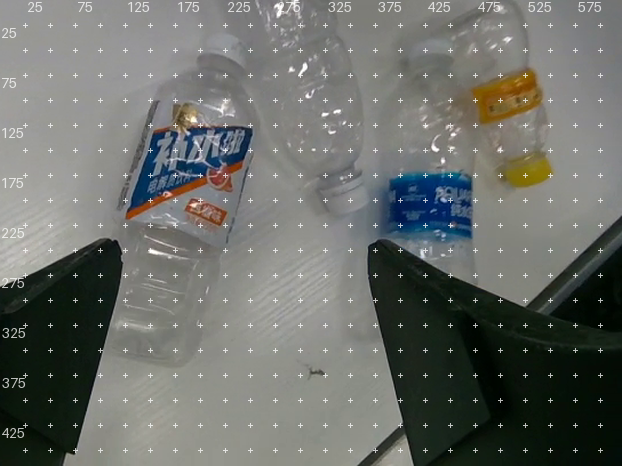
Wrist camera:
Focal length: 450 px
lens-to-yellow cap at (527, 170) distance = 14.0 in.
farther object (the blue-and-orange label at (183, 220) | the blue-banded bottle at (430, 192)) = The blue-banded bottle.
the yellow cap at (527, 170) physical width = 0.9 in.
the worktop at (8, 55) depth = 10.9 in.
